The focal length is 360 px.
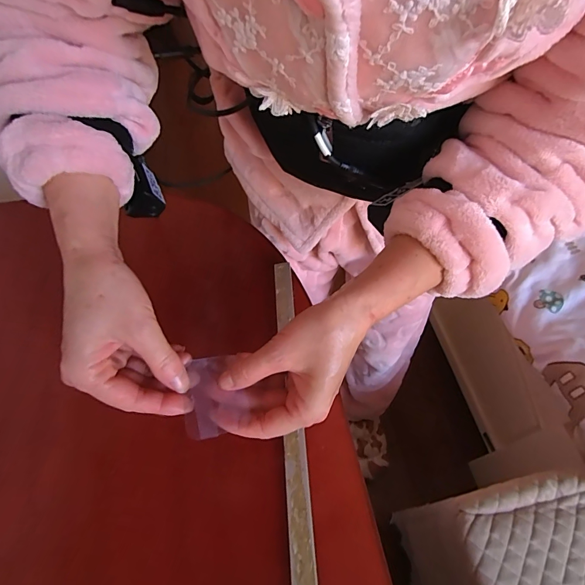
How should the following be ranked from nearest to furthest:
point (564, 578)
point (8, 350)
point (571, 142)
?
1. point (571, 142)
2. point (8, 350)
3. point (564, 578)

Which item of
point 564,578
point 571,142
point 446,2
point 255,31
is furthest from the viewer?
point 564,578

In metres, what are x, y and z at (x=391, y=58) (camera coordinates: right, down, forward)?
(0.044, -0.105, 0.162)

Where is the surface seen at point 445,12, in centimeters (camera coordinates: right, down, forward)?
(5.7, -10.5, 13.5)

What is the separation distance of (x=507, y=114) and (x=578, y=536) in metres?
0.567

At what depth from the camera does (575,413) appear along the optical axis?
54.7cm

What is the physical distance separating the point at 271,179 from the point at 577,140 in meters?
0.338

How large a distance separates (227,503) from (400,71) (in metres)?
0.301

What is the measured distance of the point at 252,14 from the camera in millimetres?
167

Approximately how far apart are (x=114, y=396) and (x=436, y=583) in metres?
0.575

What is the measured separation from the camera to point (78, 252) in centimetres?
23.5

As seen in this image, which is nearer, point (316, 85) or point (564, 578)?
point (316, 85)

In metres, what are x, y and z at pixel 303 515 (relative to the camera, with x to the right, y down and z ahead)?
(0.008, 0.163, 0.263)

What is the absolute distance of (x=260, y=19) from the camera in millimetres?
165

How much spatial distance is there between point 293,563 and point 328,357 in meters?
0.146

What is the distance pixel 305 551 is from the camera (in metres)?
0.251

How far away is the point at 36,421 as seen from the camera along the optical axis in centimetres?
31.0

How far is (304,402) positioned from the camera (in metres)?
0.244

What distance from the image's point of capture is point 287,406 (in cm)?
25.0

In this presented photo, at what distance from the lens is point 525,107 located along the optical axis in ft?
0.760

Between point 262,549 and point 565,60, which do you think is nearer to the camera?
point 565,60

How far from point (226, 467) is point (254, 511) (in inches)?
1.56

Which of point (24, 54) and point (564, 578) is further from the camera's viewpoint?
point (564, 578)
